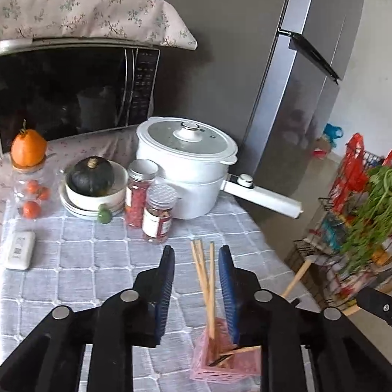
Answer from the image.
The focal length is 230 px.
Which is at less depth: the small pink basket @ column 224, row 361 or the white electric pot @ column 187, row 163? small pink basket
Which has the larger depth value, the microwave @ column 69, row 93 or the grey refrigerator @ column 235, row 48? grey refrigerator
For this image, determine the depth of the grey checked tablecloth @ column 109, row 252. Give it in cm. 42.3
